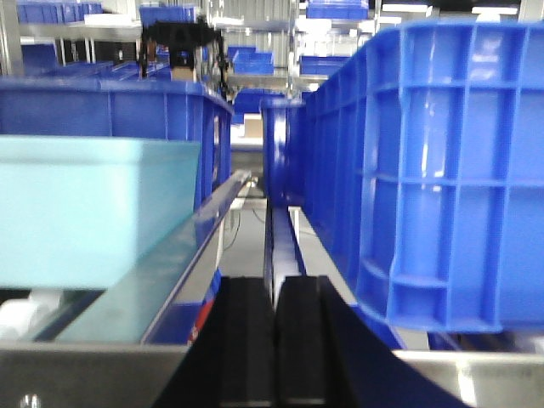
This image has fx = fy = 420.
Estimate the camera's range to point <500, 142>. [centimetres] 22.4
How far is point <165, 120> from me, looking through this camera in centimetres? 52.0
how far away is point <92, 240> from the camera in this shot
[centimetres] 28.2
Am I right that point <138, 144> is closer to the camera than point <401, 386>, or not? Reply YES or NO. NO
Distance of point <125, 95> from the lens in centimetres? 51.4
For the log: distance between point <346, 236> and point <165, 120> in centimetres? 29.1
